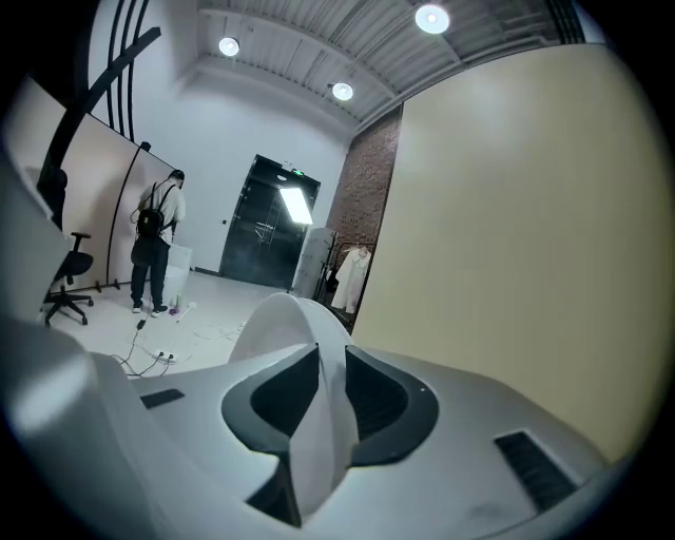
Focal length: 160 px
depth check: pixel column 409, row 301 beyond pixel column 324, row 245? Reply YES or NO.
NO.

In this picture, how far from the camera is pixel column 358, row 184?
From the viewpoint of this photo, pixel column 358, row 184 is 3.52 meters away.

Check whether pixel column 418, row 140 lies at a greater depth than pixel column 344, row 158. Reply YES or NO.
NO.

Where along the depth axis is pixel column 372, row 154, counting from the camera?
Pixel column 372, row 154 has a depth from the camera of 3.28 meters.

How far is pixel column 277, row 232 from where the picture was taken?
Seen from the camera, pixel column 277, row 232 lies at a depth of 4.00 meters.

